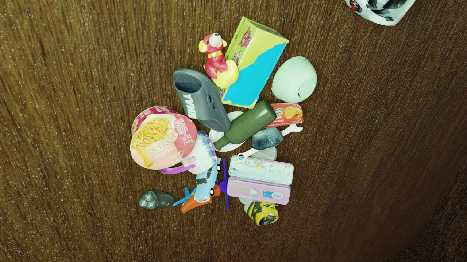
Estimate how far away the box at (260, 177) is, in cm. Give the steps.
Edges: (228, 172), (291, 182)
Actual span across the view ≈ 21.5 cm
Apparent span = √((291 − 228)² + (182 − 172)²) = 64 px
Focal length ≈ 330 px
Distance = focal length × actual span ÷ apparent span = 330 × 21.5 ÷ 64 = 110.9 cm
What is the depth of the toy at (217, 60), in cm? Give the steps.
Edges: (206, 35), (229, 86)
Actual span across the view ≈ 14.0 cm
Apparent span = √((229 − 206)² + (86 − 35)²) = 56 px
Distance = focal length × actual span ÷ apparent span = 330 × 14.0 ÷ 56 = 82.5 cm
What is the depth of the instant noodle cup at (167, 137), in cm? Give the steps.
Edges: (131, 137), (196, 137)
Actual span across the view ≈ 17.2 cm
Apparent span = 196 − 131 = 65 px
Distance = focal length × actual span ÷ apparent span = 330 × 17.2 ÷ 65 = 87.3 cm
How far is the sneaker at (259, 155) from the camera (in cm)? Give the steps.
Edges: (272, 147), (244, 204)
Actual span across the view ≈ 22.9 cm
Apparent span = √((272 − 244)² + (204 − 147)²) = 64 px
Distance = focal length × actual span ÷ apparent span = 330 × 22.9 ÷ 64 = 118.1 cm
